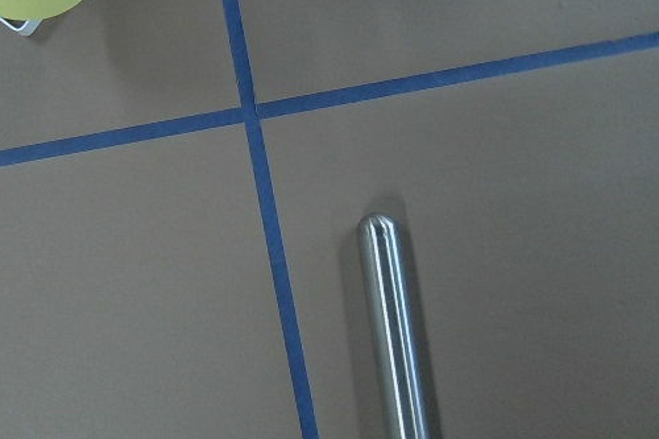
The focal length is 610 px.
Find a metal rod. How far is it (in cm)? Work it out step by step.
Pixel: (377, 230)
Endpoints: (376, 351), (414, 345)
Size in the image = sqrt((414 - 376)^2 + (351 - 345)^2) = 38 px
True size: about 2.2 cm
Depth = focal length * true size / size in the image = 610 * 2.2 / 38 = 35.3 cm
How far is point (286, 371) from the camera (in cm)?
37.5
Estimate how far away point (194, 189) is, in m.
0.378
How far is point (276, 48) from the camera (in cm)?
38.1
